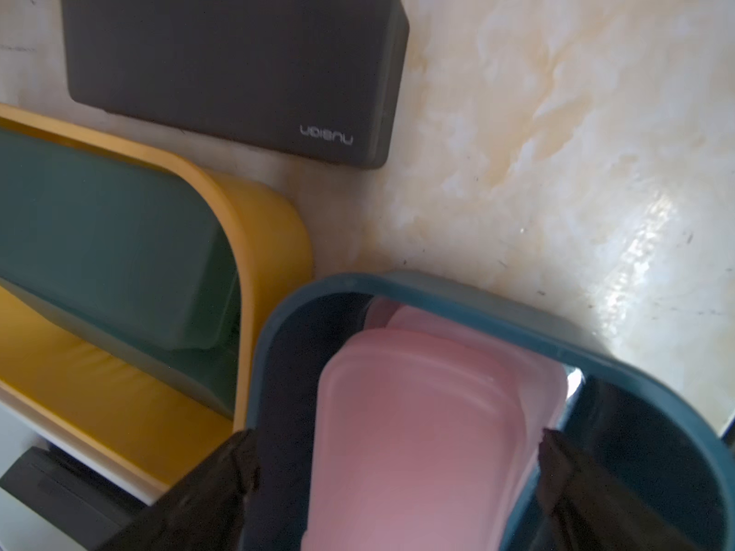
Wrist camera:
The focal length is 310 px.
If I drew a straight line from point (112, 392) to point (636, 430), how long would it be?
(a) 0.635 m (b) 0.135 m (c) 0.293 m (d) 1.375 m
c
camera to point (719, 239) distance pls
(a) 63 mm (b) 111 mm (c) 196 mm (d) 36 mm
b
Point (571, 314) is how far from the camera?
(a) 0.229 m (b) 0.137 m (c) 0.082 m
b
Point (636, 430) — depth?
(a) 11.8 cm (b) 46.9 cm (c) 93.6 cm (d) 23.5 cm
a
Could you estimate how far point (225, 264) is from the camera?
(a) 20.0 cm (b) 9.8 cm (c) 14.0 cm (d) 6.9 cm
c
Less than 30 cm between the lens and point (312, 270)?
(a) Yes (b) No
a
